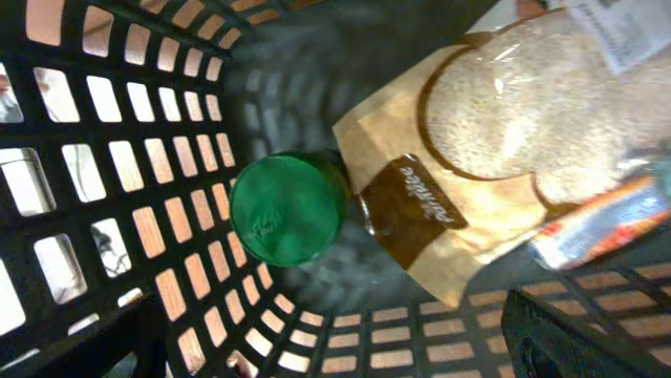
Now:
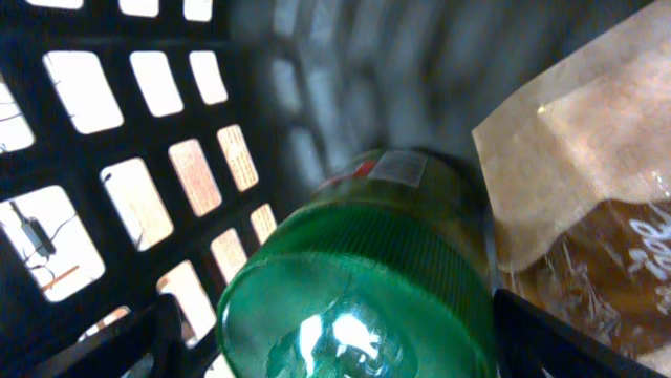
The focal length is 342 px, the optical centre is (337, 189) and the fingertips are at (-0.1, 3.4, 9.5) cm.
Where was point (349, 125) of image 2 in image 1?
[284, 137]
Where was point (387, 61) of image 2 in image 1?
[303, 105]
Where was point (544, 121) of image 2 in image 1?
[360, 125]
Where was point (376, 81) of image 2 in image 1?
[298, 115]
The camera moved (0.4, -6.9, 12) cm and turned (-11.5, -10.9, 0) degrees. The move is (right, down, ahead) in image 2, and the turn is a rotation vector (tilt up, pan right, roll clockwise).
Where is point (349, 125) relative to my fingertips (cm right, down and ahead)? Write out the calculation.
Match in image 1: (284, 137)
Lens distortion: small
With the camera's turn undone = (284, 137) rotated by (11.5, 10.9, 0) degrees = (349, 64)
Disparity in y = 64 - 125 = -61 px
Pixels from centre = 64 - 189 = -125 px
Depth = (focal length * move down - pixels from centre * move ahead) / disparity = (342 * (-6.9) - (-125) * 12) / (-61) = (-2359.8 - (-1500)) / (-61) = -859.8 / (-61) = 14.1 cm
Right of the camera = (x - centre x) * depth / focal length = (349 - 337) * 14.1 / 342 = 0.5 cm
Down from the camera = (y - centre y) * depth / focal length = (125 - 189) * 14.1 / 342 = -2.6 cm
Offset = (right, down, depth) - fingertips = (0.5, -2.6, 14.1) - (-0.1, 3.4, 9.5) = (0.6, -6.0, 4.6) cm
Between the fingers? no
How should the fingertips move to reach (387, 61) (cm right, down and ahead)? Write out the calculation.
Match in image 1: (303, 105)
Lens distortion: small
With the camera's turn undone = (303, 105) rotated by (11.5, 10.9, 0) degrees = (368, 27)
Disparity in y = 27 - 61 = -34 px
Pixels from centre = 27 - 189 = -162 px
Depth = (focal length * move down - pixels from centre * move ahead) / disparity = (342 * (-6.9) - (-162) * 12) / (-34) = (-2359.8 - (-1944)) / (-34) = -415.8 / (-34) = 12.2 cm
Right of the camera = (x - centre x) * depth / focal length = (387 - 337) * 12.2 / 342 = 1.8 cm
Down from the camera = (y - centre y) * depth / focal length = (61 - 189) * 12.2 / 342 = -4.6 cm
Offset = (right, down, depth) - fingertips = (1.8, -4.6, 12.2) - (-0.1, 3.4, 9.5) = (1.9, -8.0, 2.7) cm
Between the fingers? no
